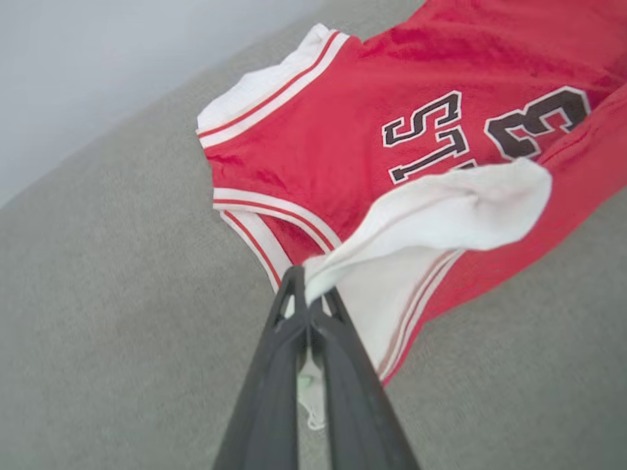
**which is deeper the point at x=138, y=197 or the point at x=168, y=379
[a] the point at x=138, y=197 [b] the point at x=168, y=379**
a

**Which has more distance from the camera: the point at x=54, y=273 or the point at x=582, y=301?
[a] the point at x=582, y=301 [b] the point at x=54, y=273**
b

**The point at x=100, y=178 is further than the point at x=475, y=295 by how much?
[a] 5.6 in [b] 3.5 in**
b

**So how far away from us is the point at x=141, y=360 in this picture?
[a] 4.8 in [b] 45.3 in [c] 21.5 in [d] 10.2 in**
d

